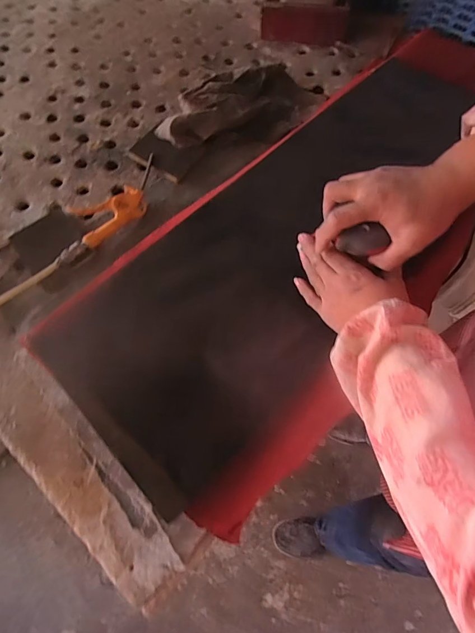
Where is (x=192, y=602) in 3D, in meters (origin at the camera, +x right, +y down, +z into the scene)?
(-0.130, 0.825, 0.990)

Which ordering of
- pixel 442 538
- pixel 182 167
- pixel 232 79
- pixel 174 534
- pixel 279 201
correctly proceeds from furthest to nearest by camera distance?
1. pixel 232 79
2. pixel 182 167
3. pixel 279 201
4. pixel 174 534
5. pixel 442 538

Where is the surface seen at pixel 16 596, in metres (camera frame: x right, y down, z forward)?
(-0.646, 0.818, 1.003)

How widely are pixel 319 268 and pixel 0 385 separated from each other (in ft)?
1.565

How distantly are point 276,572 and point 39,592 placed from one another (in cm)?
70.2

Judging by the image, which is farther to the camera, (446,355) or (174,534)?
(174,534)

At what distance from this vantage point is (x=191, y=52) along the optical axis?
78.7cm

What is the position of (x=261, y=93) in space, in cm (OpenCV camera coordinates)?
(5.1, -47.6, 73.2)

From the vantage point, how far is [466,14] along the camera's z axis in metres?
0.702

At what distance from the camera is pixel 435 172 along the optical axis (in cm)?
34.1

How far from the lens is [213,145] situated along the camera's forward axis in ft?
2.104

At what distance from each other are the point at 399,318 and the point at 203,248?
28.2 cm

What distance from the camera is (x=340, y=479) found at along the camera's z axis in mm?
1111

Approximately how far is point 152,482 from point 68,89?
81.8 cm

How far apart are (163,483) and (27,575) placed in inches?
40.26

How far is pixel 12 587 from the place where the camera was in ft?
3.317

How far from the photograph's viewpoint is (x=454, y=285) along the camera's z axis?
29.89 inches

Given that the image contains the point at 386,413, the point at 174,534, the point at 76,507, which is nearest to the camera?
the point at 386,413

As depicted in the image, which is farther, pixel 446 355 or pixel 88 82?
pixel 88 82

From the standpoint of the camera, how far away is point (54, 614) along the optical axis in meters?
0.992

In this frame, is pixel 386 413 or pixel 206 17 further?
pixel 206 17

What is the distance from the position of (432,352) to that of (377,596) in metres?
1.040

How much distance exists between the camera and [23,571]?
3.379ft
